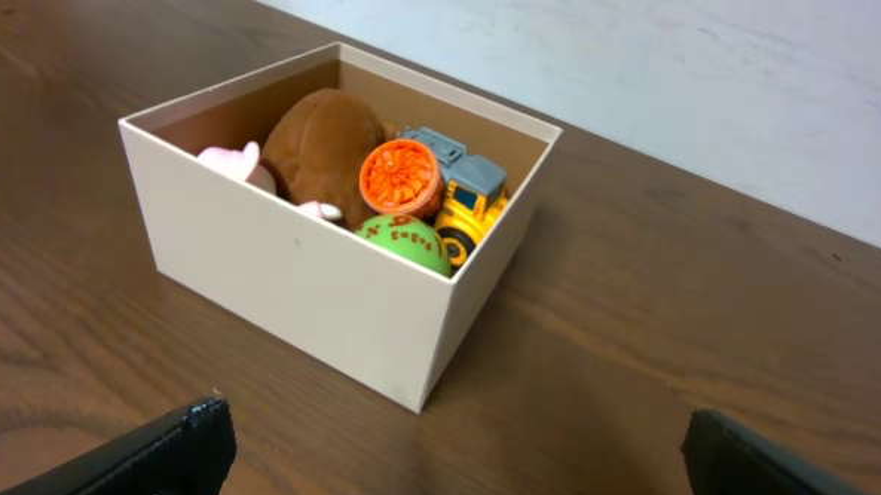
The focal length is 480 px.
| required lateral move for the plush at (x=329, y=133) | left |
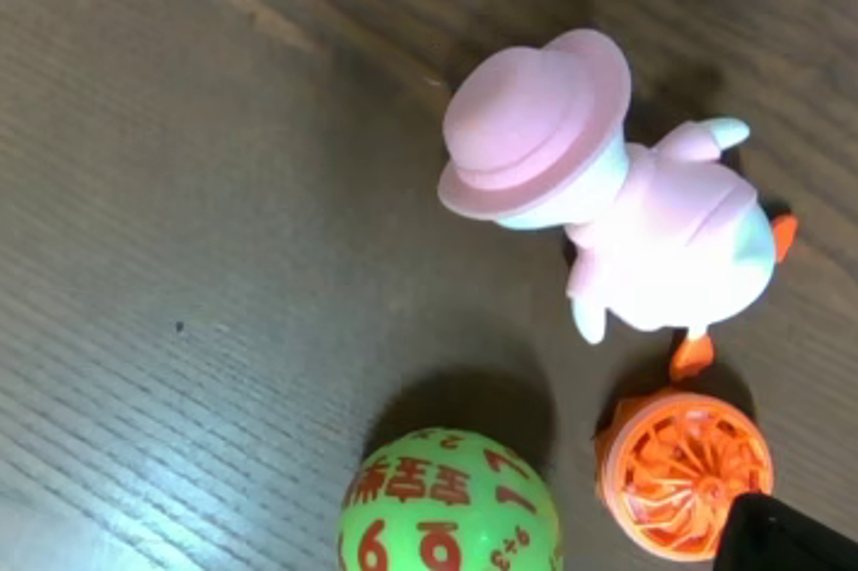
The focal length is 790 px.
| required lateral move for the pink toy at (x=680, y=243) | right |
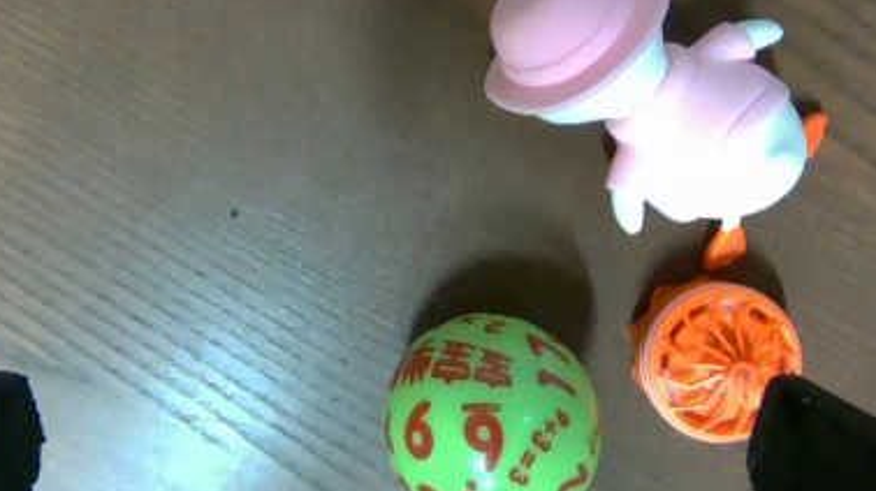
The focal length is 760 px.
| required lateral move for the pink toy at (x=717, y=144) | right |
